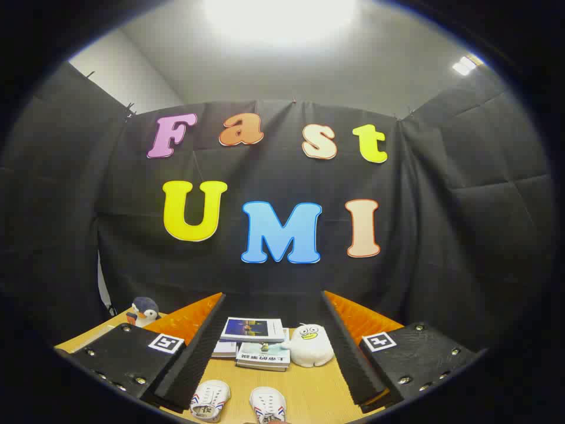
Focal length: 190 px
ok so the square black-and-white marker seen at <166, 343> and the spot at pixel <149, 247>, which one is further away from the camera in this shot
spot at pixel <149, 247>
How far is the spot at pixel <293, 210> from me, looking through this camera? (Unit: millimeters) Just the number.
850
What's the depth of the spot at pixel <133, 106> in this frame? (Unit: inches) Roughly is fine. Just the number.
43
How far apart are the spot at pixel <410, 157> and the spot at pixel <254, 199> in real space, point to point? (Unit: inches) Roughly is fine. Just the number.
34
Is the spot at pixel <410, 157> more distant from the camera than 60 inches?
No.
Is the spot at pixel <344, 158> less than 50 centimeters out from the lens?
No.
